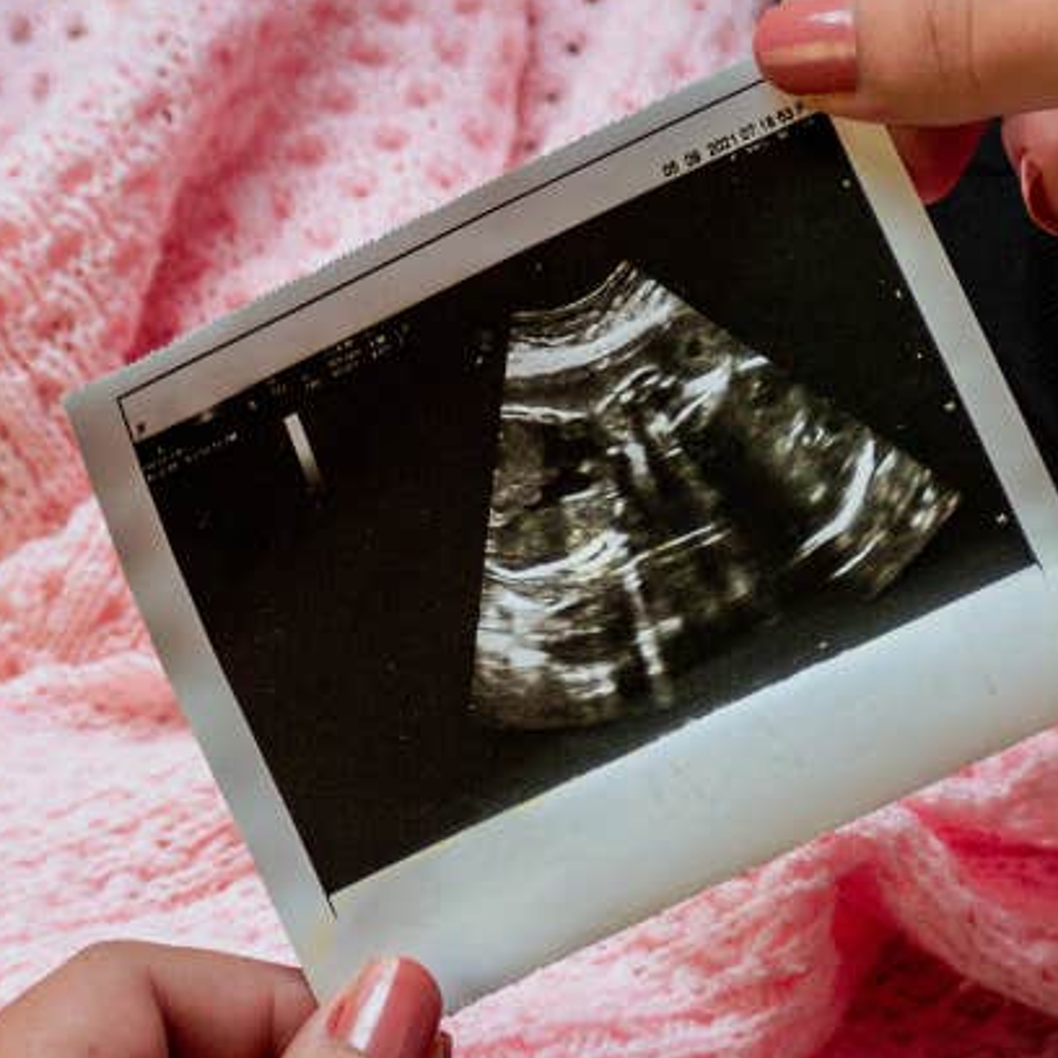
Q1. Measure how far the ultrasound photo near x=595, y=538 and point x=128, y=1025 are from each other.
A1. 3.5 inches

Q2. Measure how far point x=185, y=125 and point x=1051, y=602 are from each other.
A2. 6.5 inches

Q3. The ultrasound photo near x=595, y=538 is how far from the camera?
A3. 16.3 inches

